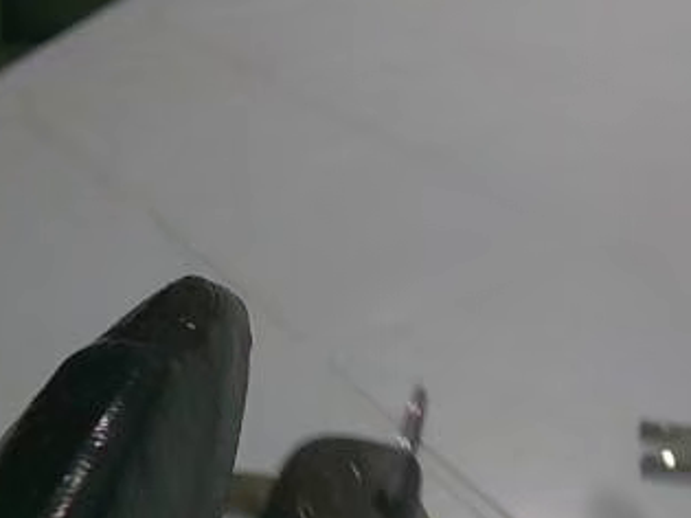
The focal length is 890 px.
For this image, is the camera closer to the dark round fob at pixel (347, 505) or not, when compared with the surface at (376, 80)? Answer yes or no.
Yes
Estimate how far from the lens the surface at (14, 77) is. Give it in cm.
46.5 cm
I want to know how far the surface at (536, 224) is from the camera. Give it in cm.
32.6 cm
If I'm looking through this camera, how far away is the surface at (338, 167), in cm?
37.0 cm
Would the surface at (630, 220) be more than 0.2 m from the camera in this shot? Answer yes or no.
Yes
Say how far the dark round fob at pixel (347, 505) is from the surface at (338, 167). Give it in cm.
20.0 cm
